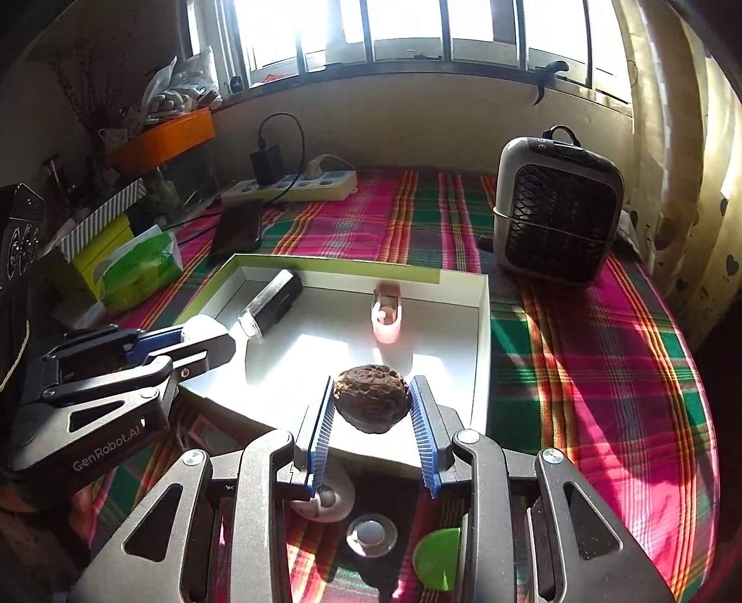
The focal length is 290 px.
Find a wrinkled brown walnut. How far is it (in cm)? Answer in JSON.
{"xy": [372, 394], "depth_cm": 10.3}
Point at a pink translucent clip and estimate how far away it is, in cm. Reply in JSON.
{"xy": [387, 298], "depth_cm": 22.3}
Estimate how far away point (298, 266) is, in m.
0.26
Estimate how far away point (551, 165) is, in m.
0.17
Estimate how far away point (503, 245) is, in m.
0.24
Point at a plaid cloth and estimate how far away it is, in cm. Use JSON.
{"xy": [593, 371], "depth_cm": 17.1}
